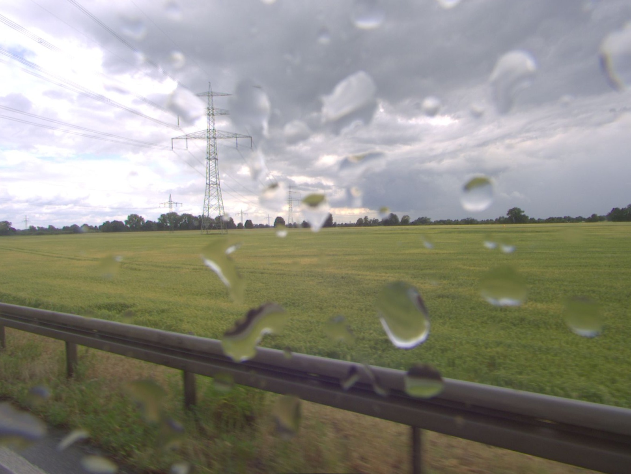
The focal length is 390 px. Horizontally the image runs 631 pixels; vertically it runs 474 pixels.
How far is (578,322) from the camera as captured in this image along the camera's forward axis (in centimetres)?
1039

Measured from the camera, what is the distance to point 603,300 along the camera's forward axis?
13984mm

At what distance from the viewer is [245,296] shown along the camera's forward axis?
15528 millimetres

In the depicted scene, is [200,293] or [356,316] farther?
[200,293]

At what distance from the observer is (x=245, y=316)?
11203 mm

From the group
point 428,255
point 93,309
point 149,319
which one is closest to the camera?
point 149,319

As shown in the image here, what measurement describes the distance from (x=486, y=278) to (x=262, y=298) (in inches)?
463

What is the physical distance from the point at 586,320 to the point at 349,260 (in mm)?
21580

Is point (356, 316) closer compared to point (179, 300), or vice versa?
point (356, 316)

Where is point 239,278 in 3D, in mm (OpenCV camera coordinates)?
(-4163, 2220, 21399)

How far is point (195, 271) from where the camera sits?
25359 mm

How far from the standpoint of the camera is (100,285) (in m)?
19.3

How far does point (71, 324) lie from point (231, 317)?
485 centimetres

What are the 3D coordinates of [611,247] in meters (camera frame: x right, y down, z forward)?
(32.77, 1.05, 42.52)

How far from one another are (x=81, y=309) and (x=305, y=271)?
47.2 feet

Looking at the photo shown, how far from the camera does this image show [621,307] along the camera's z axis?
12727mm

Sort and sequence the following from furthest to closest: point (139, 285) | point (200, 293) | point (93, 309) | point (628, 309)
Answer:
1. point (139, 285)
2. point (200, 293)
3. point (628, 309)
4. point (93, 309)

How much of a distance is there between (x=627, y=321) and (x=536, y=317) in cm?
233

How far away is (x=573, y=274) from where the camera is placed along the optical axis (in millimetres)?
21704

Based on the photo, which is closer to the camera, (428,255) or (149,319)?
(149,319)

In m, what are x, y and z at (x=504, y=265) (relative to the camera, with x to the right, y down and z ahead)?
(13.14, 1.90, 26.74)

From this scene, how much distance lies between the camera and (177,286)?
60.3 feet

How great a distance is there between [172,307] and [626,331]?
42.8 ft
